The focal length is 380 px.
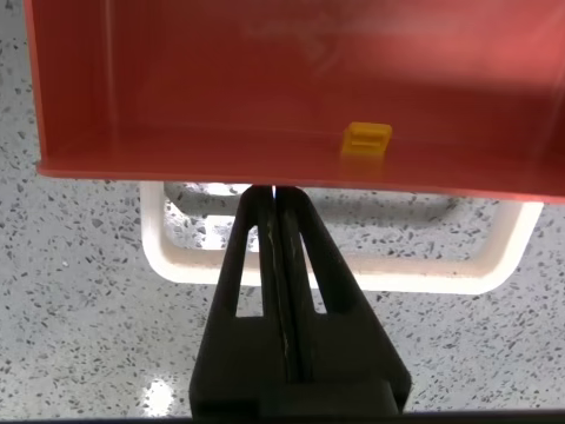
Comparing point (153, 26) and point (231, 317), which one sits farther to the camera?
point (153, 26)

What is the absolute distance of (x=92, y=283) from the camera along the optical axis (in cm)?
18.2

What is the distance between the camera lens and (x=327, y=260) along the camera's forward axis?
0.316ft

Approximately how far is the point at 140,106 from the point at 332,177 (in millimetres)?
86

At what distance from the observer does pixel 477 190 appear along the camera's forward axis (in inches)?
4.66

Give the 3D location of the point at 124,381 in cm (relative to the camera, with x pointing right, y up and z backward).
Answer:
(-9.1, -9.7, -20.9)

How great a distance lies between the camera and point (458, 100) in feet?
0.544

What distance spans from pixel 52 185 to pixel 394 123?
15.2 centimetres

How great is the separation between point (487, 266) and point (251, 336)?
6.73 inches

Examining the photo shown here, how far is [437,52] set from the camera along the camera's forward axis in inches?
6.23

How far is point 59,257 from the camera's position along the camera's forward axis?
0.572ft

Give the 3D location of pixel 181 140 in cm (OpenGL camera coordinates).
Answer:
(-3.7, 2.6, -13.6)

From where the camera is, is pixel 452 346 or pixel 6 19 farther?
pixel 452 346

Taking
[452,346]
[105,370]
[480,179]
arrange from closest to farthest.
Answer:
[480,179], [105,370], [452,346]

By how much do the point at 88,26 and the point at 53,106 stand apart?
40 millimetres

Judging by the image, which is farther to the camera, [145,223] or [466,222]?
[466,222]

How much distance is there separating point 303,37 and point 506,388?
0.245 metres

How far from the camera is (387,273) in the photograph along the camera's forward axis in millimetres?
196

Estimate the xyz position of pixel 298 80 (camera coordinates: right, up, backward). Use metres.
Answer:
(0.006, 0.053, -0.154)

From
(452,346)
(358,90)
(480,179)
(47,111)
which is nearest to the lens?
(47,111)

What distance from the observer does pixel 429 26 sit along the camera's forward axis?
0.155 metres

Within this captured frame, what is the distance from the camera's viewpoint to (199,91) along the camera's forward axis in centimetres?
15.0
